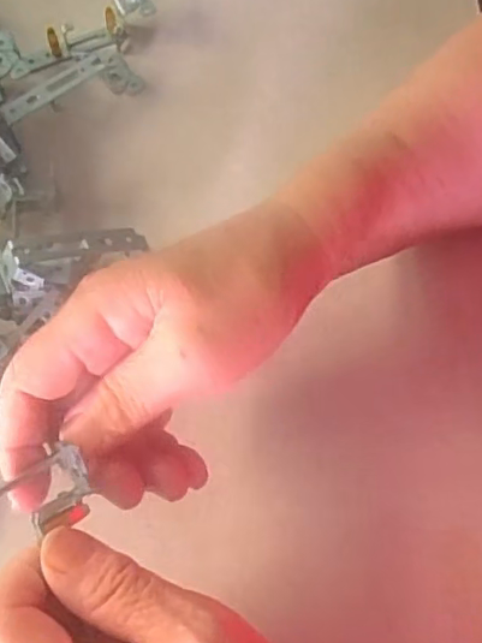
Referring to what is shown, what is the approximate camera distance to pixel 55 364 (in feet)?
0.79

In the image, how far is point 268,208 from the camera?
0.26m

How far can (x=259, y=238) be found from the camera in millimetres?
253

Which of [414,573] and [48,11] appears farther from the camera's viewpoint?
[48,11]

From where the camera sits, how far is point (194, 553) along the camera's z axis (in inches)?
12.34

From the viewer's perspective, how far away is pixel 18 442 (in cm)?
24.3

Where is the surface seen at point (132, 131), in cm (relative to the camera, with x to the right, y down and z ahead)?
(-6.6, -11.4, 39.6)

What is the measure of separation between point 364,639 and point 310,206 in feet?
0.65

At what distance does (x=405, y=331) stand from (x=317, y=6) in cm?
22.6

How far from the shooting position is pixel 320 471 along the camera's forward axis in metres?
0.33

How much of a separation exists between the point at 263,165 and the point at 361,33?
12.4 cm

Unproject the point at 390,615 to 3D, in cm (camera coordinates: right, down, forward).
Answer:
(6.7, 13.5, 31.6)

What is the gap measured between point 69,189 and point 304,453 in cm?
19.4

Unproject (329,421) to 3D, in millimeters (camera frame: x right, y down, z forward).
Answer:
(43, 50, 342)

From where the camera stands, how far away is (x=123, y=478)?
0.851 ft

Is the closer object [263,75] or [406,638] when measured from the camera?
[406,638]

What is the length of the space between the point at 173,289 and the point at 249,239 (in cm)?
3.6

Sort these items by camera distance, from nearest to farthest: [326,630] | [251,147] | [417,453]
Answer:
[326,630], [417,453], [251,147]

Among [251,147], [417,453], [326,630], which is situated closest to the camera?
[326,630]

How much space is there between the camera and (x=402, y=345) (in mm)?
366

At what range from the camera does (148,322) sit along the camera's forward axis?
0.24m

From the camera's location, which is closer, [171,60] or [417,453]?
[417,453]

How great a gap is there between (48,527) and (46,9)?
35.1 cm
